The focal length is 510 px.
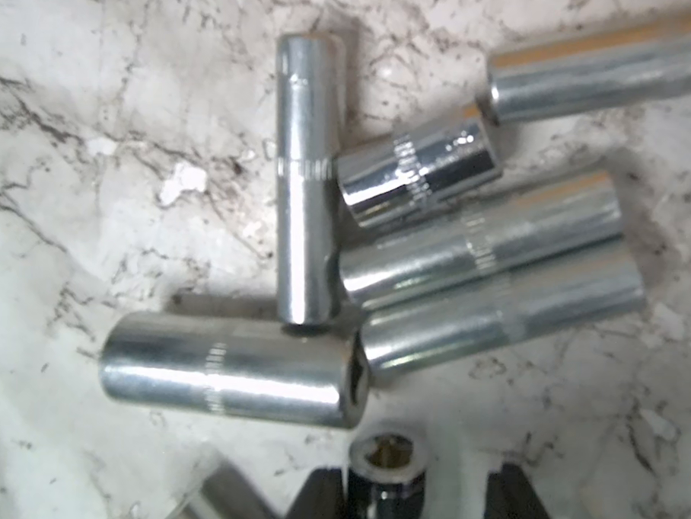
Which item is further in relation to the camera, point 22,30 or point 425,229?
point 22,30

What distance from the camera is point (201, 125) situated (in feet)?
0.349

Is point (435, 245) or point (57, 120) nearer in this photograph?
point (435, 245)

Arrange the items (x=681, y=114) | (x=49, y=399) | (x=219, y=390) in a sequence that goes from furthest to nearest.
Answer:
(x=49, y=399) > (x=219, y=390) > (x=681, y=114)

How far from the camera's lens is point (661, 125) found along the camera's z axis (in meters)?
0.078

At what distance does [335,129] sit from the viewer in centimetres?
8.8

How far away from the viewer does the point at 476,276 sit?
0.282ft

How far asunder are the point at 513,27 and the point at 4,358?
0.439ft

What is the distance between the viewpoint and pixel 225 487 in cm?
12.3

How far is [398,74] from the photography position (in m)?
0.091

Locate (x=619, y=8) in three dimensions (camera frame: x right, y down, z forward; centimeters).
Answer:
(4.6, -3.9, 7.7)

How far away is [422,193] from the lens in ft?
0.276

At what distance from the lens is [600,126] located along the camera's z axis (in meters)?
0.082

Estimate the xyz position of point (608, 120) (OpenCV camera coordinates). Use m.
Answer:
(0.045, -0.022, 0.081)

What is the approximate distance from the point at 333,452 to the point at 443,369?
3.0 centimetres

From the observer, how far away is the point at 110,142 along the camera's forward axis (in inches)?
4.49

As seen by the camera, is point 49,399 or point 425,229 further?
point 49,399

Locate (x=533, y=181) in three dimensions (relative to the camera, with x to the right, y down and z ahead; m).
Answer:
(0.034, -0.013, 0.088)

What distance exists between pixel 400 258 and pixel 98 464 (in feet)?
0.300

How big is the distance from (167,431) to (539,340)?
8.4cm

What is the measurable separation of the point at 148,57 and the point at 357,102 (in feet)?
0.146

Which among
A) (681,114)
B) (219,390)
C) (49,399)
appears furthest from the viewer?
(49,399)

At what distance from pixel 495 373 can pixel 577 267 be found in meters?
0.028
